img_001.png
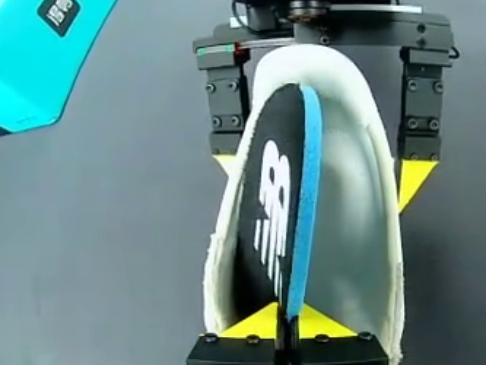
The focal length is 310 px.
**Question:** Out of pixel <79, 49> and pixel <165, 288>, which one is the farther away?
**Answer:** pixel <79, 49>

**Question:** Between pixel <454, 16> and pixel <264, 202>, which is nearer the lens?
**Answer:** pixel <264, 202>

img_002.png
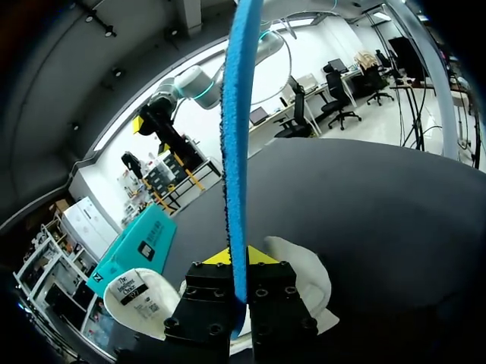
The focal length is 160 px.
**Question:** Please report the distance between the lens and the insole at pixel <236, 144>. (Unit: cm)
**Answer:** 5.2

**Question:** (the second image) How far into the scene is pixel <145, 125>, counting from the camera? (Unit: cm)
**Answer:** 35.8

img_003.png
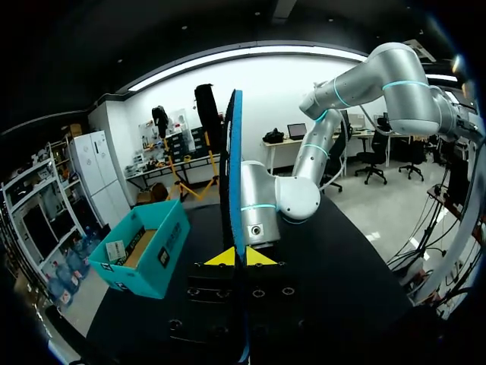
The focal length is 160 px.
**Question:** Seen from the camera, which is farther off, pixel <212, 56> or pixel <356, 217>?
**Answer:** pixel <212, 56>

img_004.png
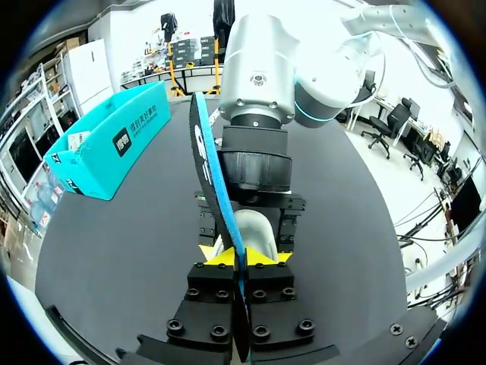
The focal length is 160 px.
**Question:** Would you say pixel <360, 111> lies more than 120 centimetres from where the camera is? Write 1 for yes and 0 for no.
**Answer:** 1

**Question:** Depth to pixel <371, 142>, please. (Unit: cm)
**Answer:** 205.9

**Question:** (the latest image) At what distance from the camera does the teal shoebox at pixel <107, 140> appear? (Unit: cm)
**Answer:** 24.9

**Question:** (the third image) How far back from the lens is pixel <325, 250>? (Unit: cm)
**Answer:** 44.4

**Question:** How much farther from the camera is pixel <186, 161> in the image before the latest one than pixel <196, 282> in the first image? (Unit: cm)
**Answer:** 239.9

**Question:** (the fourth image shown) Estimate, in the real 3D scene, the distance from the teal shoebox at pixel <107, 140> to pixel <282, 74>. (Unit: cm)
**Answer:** 35.7

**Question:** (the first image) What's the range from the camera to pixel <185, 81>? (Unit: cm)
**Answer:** 27.8

